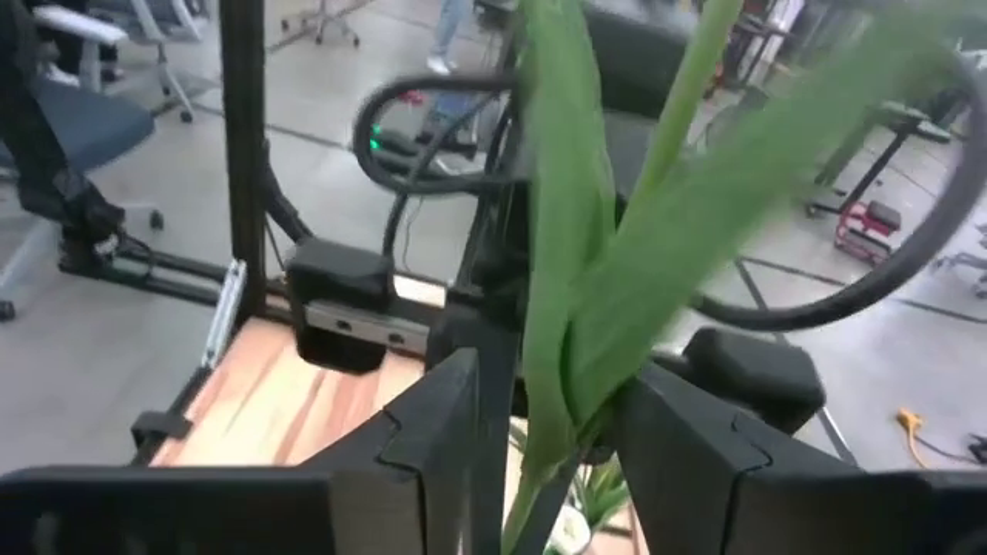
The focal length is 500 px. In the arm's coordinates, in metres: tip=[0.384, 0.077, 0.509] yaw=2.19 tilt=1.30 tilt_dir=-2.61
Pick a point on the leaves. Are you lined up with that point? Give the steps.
Leaves: pixel (619, 293)
Going straight down, the gripper lands at: (481, 484)
Offset right in the picture ≈ 0.000 m
Offset up in the picture ≈ -0.011 m (measured in the arm's xy plane; from this camera angle, the point appears above the landing spot)
Picture right, in the arm's axes = (cos(yaw), sin(yaw)) = (cos(2.19), sin(2.19)) = (-0.580, 0.814)
Picture up, in the arm's axes = (-sin(yaw), cos(yaw)) = (-0.814, -0.580)
Move = offset right × picture right + offset up × picture up = 0.000 × (-0.580, 0.814) + (-0.011) × (-0.814, -0.580) = (0.009, 0.006) m
Target = tip + move = (0.384, 0.077) + (0.009, 0.006) = (0.393, 0.083) m
Length of the move = √(0.009² + 0.006²) = 0.011 m
Lined up (within 0.02 m)? 0.011 < 0.02, so yes
